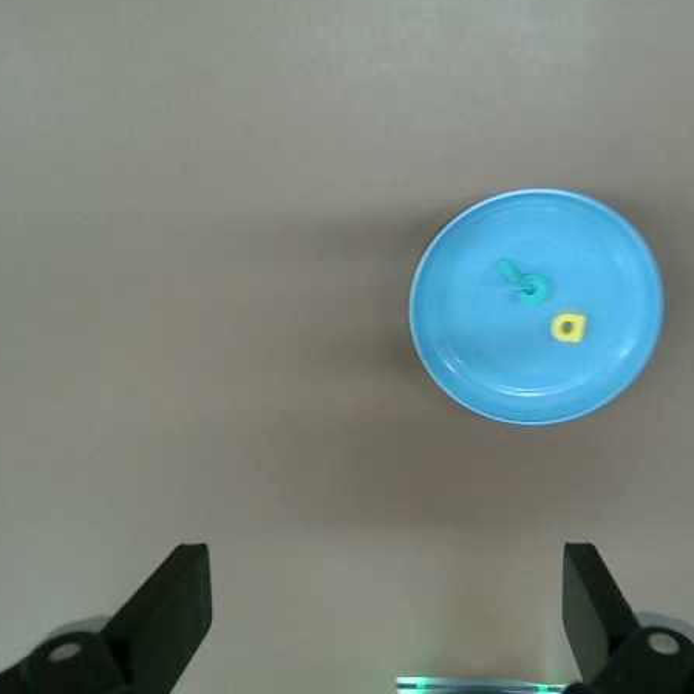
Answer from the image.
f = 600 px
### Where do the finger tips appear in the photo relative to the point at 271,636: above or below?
above

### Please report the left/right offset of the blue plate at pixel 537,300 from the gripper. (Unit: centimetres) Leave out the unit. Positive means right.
9.9

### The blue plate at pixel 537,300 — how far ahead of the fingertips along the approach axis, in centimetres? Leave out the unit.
32.7

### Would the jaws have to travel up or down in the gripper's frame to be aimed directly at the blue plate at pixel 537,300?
up

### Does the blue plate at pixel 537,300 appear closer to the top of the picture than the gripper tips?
yes

